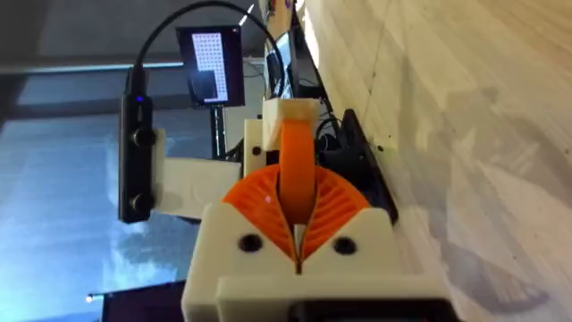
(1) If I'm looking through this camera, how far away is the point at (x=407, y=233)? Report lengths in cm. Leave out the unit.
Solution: 39.1
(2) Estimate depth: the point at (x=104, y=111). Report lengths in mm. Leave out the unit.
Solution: 3510
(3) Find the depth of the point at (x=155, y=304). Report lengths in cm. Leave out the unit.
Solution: 236.0
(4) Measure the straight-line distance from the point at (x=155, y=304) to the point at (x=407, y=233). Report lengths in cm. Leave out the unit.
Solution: 246.6
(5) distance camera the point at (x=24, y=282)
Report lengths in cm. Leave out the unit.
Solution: 277.6
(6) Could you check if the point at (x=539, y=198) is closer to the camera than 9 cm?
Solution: No.
